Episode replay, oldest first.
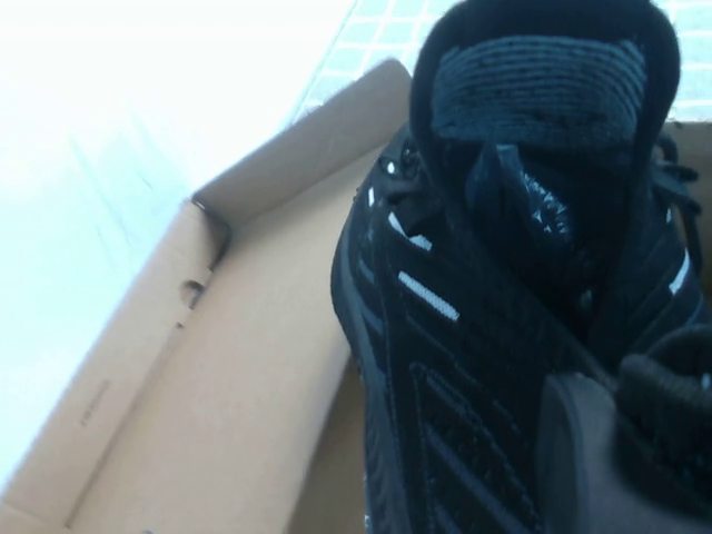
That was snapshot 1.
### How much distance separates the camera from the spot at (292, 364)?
about 12.5 in

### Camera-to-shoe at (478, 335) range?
about 5.8 in

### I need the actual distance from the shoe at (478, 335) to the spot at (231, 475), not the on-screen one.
about 7.1 in

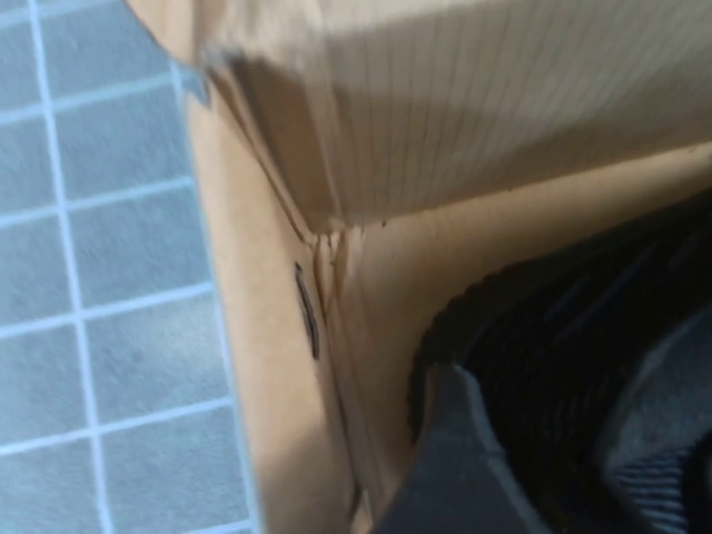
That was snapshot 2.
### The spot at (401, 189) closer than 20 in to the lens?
yep

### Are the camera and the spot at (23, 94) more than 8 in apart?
yep

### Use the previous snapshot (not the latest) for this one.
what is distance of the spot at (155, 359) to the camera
about 17.5 in

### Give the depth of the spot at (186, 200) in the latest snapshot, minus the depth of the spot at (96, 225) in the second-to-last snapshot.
-7.0 in

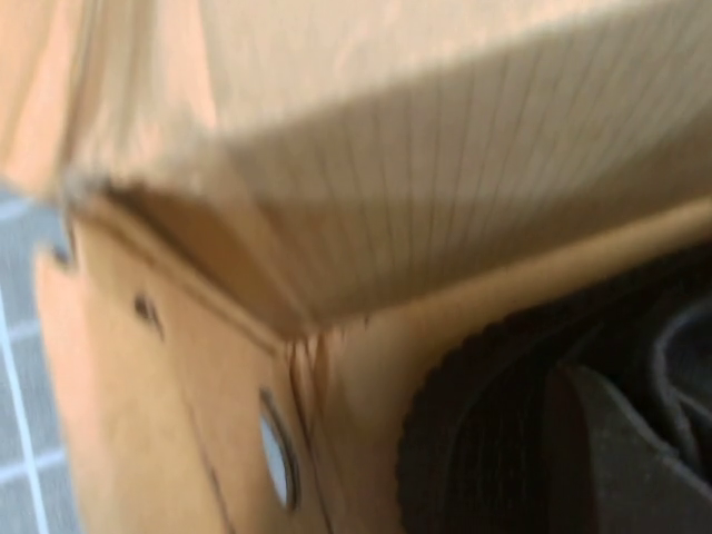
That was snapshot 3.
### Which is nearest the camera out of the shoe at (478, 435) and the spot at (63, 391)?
the spot at (63, 391)

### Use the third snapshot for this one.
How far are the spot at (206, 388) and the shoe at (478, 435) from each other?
about 3.5 in

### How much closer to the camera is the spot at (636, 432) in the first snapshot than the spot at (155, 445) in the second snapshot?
5.5 in

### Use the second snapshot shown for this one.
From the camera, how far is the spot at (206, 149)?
about 4.3 in

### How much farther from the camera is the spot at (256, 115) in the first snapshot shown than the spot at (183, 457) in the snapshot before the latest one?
14.2 in

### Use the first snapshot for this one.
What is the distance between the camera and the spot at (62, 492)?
about 15.2 in

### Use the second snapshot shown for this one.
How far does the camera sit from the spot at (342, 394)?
about 8.7 in

